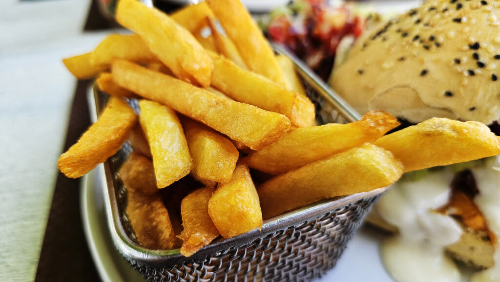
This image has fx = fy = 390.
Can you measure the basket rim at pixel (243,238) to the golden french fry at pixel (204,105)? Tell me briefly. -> Estimated: 53 millimetres.
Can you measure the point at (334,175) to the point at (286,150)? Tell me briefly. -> Estimated: 21 millimetres.
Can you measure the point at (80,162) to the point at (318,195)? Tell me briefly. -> Estimated: 92 millimetres.
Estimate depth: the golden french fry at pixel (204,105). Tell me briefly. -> About 153 millimetres.
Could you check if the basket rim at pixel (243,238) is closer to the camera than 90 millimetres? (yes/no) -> No
